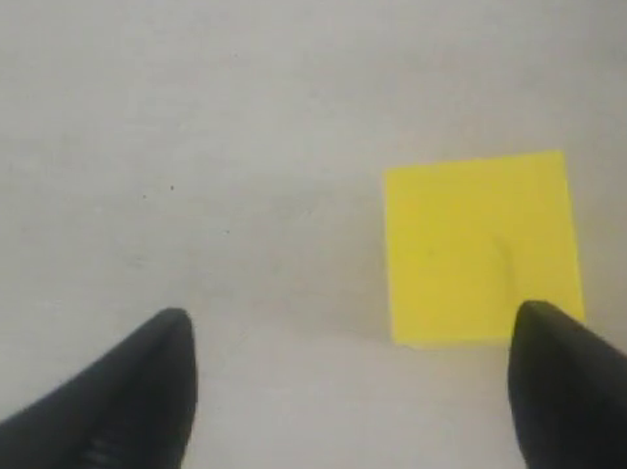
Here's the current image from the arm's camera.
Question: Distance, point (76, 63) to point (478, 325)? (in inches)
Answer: about 10.6 in

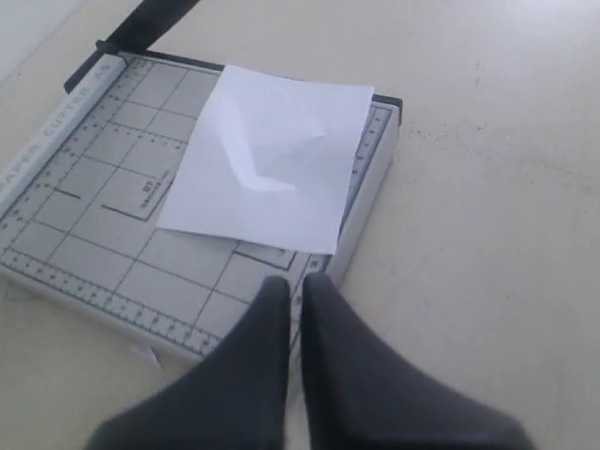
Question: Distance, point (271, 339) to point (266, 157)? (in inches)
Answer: about 8.1 in

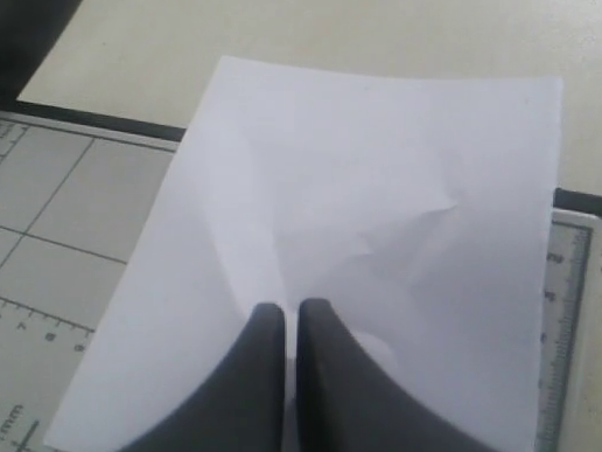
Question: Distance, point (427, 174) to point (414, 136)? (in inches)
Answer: about 0.6 in

